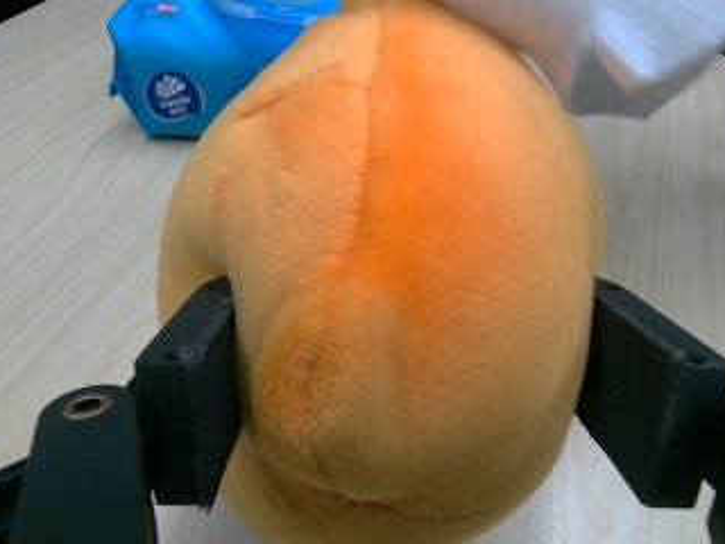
Question: The surface at <411, 275> vs the surface at <624, 173>: is the first one nearer the camera? Return a boolean.
Answer: true

Question: What's the spatial distance between the surface at <411, 275> and the surface at <617, 415>?
Answer: around 1.7 in

Question: Determine whether the surface at <617, 415> or the surface at <723, 193> is closer to the camera.
Answer: the surface at <617, 415>

Question: How far from the camera would you say the surface at <651, 440> is?
Answer: around 2.9 in

Question: Report the point-to-point distance between the surface at <723, 193> and the surface at <683, 420>.
Answer: around 9.3 in

